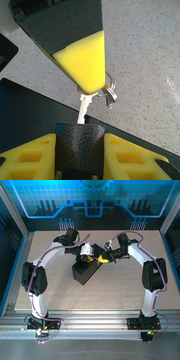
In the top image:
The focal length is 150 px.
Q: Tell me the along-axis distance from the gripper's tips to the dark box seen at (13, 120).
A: 1.1 in.
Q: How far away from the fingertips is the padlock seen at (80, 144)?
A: 0.4 in.
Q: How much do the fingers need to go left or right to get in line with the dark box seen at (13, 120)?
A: Left 2.2 in.
